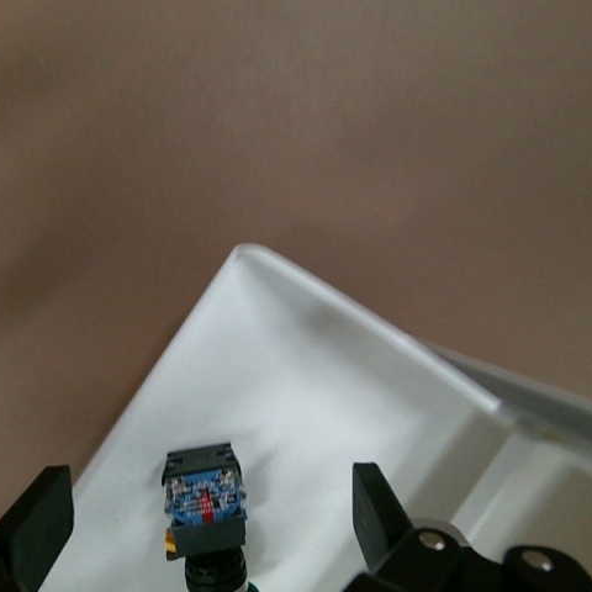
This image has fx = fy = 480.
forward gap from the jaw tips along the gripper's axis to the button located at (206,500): 2 inches.
